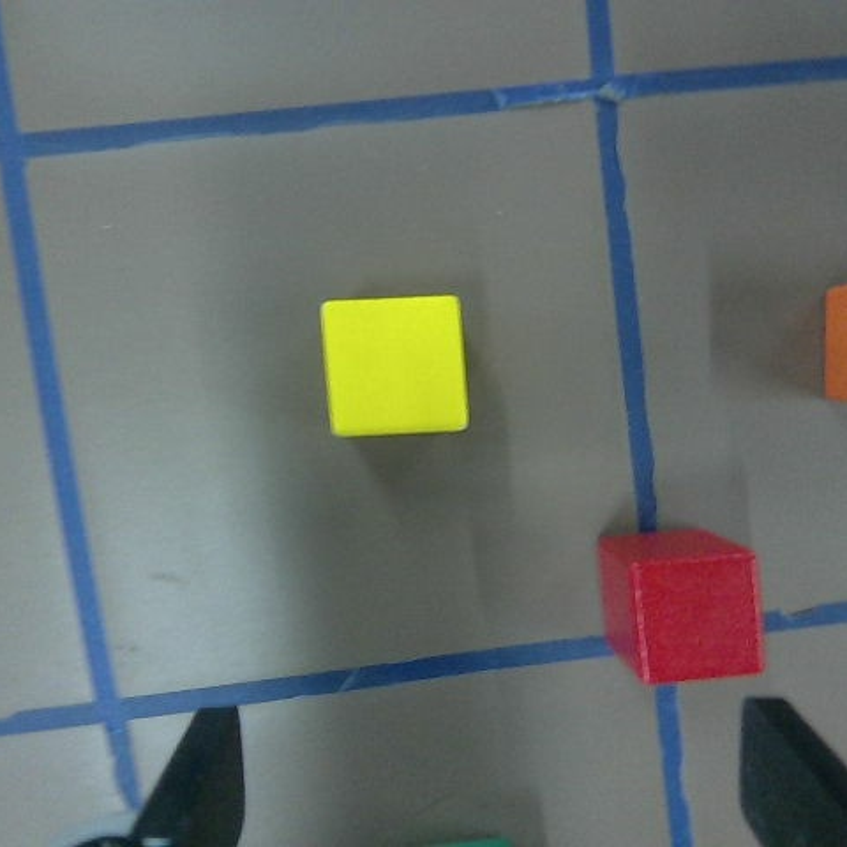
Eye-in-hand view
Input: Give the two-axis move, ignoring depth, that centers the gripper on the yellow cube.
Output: It needs 2.5 cm to the left and 7.0 cm up.
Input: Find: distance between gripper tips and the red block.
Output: approx 17.1 cm
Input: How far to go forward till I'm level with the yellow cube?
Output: It's 14.5 cm.
